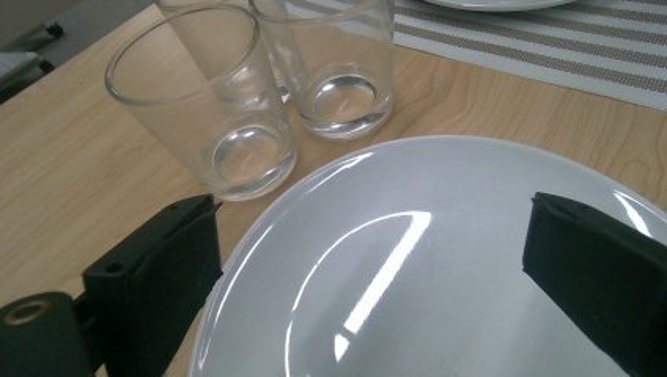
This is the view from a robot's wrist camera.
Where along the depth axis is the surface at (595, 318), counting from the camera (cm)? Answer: 7.4 cm
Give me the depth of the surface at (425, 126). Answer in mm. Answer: 213 mm
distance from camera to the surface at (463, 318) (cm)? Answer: 14.3 cm
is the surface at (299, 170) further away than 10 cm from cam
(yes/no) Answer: yes
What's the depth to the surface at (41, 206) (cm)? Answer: 23.4 cm
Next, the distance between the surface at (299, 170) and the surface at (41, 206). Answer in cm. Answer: 18.4 cm
